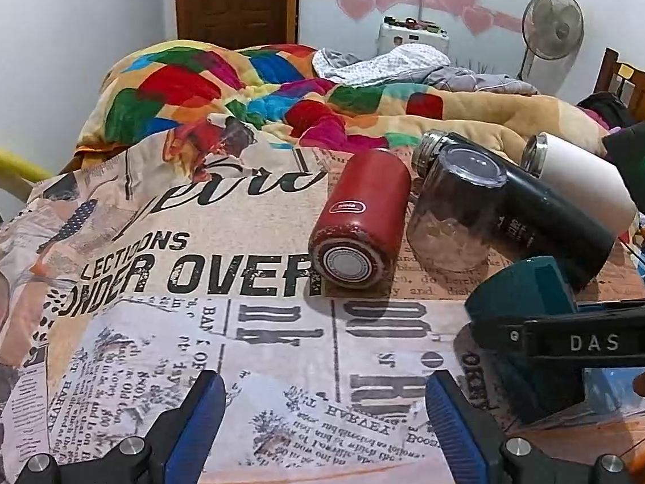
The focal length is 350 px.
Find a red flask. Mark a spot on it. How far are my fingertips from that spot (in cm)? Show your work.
Where the fingertips would meet: pixel (326, 378), depth: about 13.1 cm
Red flask: pixel (355, 239), depth: about 21.4 cm
Forward = object depth - fingertip depth = 21.4 - 13.1 = 8.3 cm
Right of the fingertips: about 1.7 cm
Down from the fingertips: about -6.4 cm
Straight-line distance = sqrt(forward^2 + right^2 + down^2) = sqrt(8.3^2 + 1.7^2 + (-6.4)^2) = 10.6 cm
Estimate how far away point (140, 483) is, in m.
0.062
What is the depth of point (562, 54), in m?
1.228
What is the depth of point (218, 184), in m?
0.347
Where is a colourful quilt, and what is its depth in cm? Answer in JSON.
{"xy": [169, 85], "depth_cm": 57.2}
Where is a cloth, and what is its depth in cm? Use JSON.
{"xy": [412, 57], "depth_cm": 83.7}
